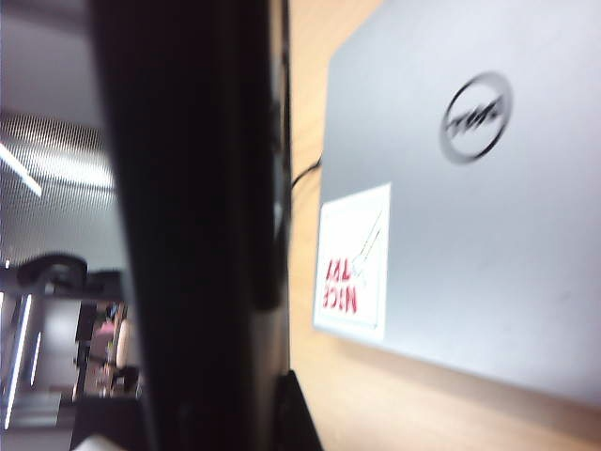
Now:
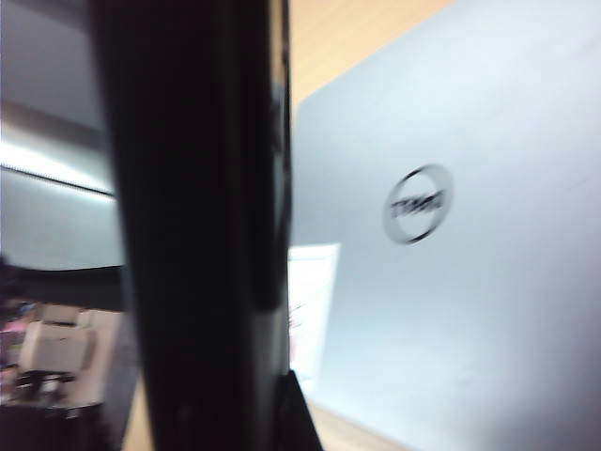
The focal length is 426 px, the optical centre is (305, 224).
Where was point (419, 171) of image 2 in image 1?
[472, 82]
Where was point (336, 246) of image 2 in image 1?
[389, 186]
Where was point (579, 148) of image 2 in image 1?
out of view
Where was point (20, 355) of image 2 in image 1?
[116, 353]
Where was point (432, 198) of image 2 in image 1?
[490, 108]
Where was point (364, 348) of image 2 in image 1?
[430, 284]
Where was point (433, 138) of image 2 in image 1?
[486, 41]
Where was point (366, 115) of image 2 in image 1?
[409, 39]
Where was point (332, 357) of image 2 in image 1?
[396, 300]
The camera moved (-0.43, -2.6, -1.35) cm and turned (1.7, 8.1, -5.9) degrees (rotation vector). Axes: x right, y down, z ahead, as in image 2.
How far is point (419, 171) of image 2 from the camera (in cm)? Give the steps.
Match in image 1: (472, 82)
Lens distortion: small
With the camera's turn undone = (472, 82) rotated by (-1.7, -8.1, 5.9) degrees = (417, 116)
Shift in y = 116 - 171 = -55 px
Pixels from centre = 116 - 224 = -108 px
Depth = (focal length * move down - pixels from centre * move ahead) / shift = (426 * (-2.6) - (-108) * (-1.35)) / (-55) = (-1107.6 - 145.8) / (-55) = -1253.4 / (-55) = 22.8 cm
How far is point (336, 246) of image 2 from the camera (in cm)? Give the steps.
Match in image 1: (389, 186)
Lens distortion: small
With the camera's turn undone = (389, 186) rotated by (-1.7, -8.1, 5.9) degrees = (330, 205)
Shift in y = 205 - 246 = -41 px
Pixels from centre = 205 - 224 = -19 px
Depth = (focal length * move down - pixels from centre * move ahead) / shift = (426 * (-2.6) - (-19) * (-1.35)) / (-41) = (-1107.6 - 25.65) / (-41) = -1133.25 / (-41) = 27.6 cm
